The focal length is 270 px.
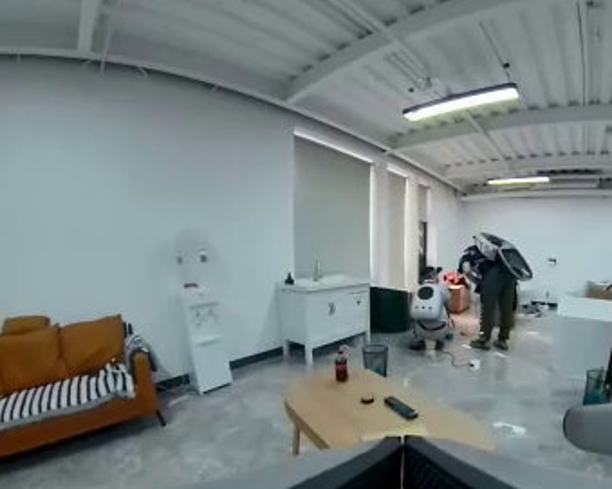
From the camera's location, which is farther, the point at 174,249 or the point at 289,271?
the point at 289,271

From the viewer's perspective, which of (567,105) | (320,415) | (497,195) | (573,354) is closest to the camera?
(320,415)

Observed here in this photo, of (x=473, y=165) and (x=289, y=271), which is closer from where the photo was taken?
(x=289, y=271)

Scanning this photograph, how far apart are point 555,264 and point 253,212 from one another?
5.131 meters

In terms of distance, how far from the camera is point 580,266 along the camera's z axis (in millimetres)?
3295

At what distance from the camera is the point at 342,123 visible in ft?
11.547

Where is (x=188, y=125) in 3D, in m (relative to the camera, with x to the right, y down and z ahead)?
(-1.100, -1.089, 2.581)

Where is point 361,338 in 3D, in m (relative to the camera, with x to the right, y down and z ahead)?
(0.650, 1.152, 3.201)

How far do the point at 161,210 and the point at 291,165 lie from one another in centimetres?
148.2

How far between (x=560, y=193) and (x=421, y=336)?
4110 mm

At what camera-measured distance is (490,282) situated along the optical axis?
2.444 meters

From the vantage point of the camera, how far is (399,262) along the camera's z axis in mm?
4726

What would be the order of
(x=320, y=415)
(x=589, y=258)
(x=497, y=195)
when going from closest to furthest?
(x=320, y=415) < (x=589, y=258) < (x=497, y=195)

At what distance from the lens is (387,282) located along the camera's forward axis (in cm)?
428.7

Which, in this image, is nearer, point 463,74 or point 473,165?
point 463,74

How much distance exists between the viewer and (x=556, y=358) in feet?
5.257

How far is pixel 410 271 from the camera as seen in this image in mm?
4806

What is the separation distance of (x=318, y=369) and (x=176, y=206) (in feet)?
6.386

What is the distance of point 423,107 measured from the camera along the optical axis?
254.0 centimetres

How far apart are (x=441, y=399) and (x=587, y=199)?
15.893 feet

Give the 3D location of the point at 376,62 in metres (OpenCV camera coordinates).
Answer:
(0.550, -1.796, 2.477)

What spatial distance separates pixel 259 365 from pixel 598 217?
5.899 meters

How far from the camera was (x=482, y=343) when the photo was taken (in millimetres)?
2500
